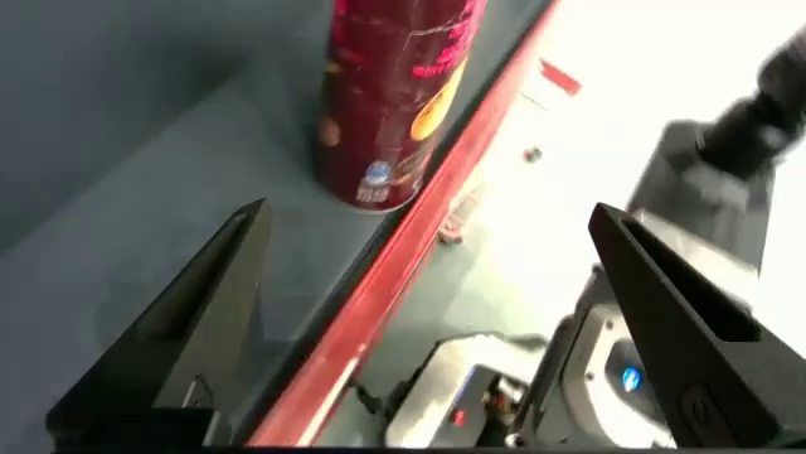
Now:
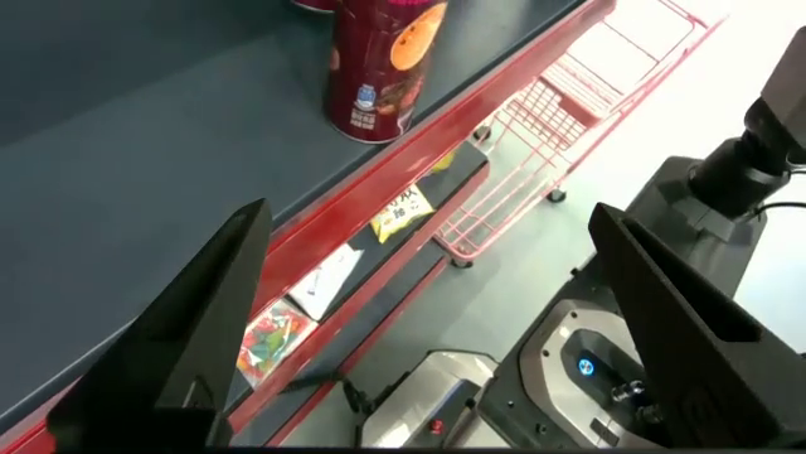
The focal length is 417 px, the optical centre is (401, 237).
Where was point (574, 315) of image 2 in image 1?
[610, 325]
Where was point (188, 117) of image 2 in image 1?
[155, 233]
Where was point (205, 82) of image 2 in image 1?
[165, 177]
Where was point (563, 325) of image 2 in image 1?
[601, 340]
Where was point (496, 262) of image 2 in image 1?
[484, 233]
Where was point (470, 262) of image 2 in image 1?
[459, 238]
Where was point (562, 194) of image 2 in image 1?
[537, 150]
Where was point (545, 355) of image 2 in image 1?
[590, 378]
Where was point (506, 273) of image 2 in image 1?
[496, 241]
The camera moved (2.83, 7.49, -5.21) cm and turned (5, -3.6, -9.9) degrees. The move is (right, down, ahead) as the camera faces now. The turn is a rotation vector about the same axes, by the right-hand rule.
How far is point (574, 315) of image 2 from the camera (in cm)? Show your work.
Same point in image 1: (610, 325)
Lens distortion: small
Corrected for the turn = (610, 325) rotated by (-5, 3.6, 9.9) degrees = (627, 407)
Shift in y = 407 - 315 = 92 px
Pixels from centre = 407 - 237 = 170 px
Depth = (focal length × move down - pixels from centre × move ahead) / shift = (417 × 7.49 - 170 × (-5.21)) / 92 = (3123.33 - (-885.7)) / 92 = 4009.03 / 92 = 43.6 cm
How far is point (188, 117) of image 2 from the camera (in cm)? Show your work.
Same point in image 1: (155, 233)
Lens distortion: small
Corrected for the turn = (155, 233) rotated by (-5, 3.6, 9.9) degrees = (190, 230)
Shift in y = 230 - 117 = 113 px
Pixels from centre = 230 - 237 = -7 px
Depth = (focal length × move down - pixels from centre × move ahead) / shift = (417 × 7.49 - (-7) × (-5.21)) / 113 = (3123.33 - 36.47) / 113 = 3086.86 / 113 = 27.3 cm
